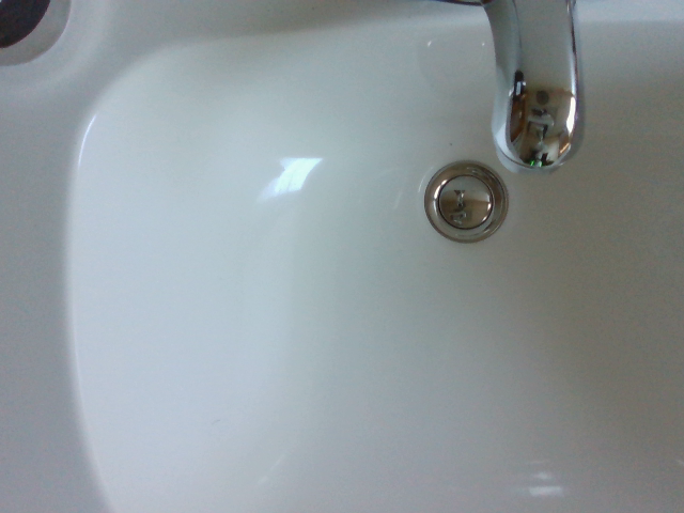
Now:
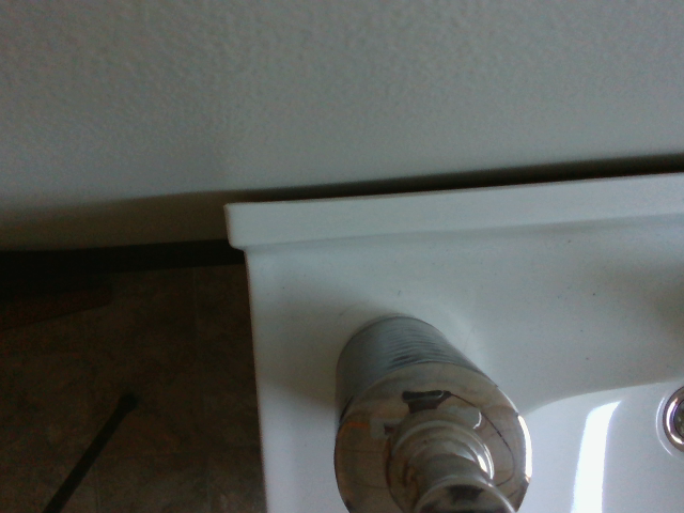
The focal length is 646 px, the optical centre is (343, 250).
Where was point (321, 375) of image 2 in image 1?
out of view
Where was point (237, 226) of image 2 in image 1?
out of view
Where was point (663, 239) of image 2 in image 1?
out of view
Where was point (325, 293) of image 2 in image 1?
out of view
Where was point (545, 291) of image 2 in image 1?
out of view
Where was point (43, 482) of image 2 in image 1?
out of view
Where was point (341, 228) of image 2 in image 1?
out of view
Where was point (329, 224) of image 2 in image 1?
out of view
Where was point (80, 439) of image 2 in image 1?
out of view
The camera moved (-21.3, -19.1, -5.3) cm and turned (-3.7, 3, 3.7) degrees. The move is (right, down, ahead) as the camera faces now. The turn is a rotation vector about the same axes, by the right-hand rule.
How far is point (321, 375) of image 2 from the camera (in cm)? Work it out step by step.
Same point in image 1: out of view, so can't triangulate
Estimated depth: about 34.5 cm
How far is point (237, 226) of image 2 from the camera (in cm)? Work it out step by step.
Same point in image 1: out of view, so can't triangulate
Estimated depth: about 29.4 cm
